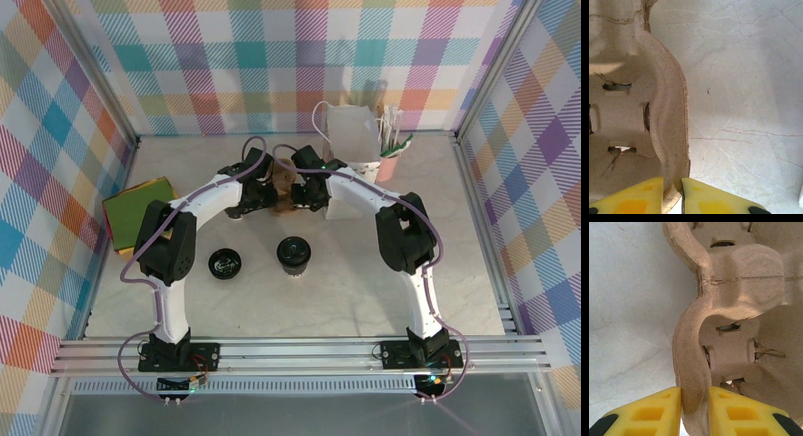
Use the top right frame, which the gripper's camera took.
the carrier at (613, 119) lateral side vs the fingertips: Left
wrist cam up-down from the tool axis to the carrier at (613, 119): Up 10 millimeters
